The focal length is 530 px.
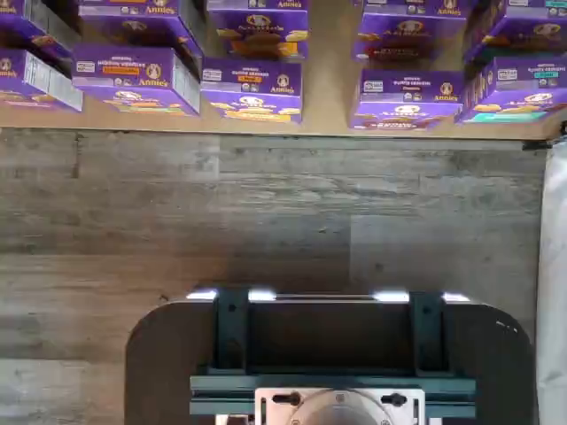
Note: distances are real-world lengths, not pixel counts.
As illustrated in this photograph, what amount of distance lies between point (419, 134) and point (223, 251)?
415 millimetres

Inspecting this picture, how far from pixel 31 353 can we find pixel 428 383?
0.77 meters

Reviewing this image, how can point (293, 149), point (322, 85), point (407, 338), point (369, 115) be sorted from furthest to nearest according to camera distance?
1. point (293, 149)
2. point (322, 85)
3. point (369, 115)
4. point (407, 338)

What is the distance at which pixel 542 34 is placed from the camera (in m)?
0.77

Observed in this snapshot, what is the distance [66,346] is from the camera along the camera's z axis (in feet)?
3.35

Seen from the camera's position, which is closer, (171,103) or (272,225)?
(171,103)

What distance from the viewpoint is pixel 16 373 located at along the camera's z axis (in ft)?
3.36

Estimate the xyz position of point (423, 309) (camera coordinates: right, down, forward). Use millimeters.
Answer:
(159, 105, 644)

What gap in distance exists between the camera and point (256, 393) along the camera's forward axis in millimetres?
603

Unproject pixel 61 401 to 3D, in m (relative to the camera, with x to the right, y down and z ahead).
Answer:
(-0.435, 0.340, 1.021)

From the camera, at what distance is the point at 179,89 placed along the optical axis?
78.0cm

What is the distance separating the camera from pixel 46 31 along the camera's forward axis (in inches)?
31.94

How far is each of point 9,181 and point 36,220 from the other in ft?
0.29

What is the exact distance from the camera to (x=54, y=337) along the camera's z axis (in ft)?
3.35

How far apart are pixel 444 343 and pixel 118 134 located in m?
0.70

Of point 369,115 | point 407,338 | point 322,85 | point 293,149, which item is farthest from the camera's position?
point 293,149

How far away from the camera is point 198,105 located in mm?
907

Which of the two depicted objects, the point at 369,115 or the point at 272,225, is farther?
the point at 272,225

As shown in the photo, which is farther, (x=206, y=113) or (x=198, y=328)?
(x=206, y=113)

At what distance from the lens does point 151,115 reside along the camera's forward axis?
94.1cm

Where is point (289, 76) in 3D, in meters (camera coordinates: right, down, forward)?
(-0.002, -0.198, 0.730)

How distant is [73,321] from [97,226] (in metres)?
0.19

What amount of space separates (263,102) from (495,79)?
31.9 cm
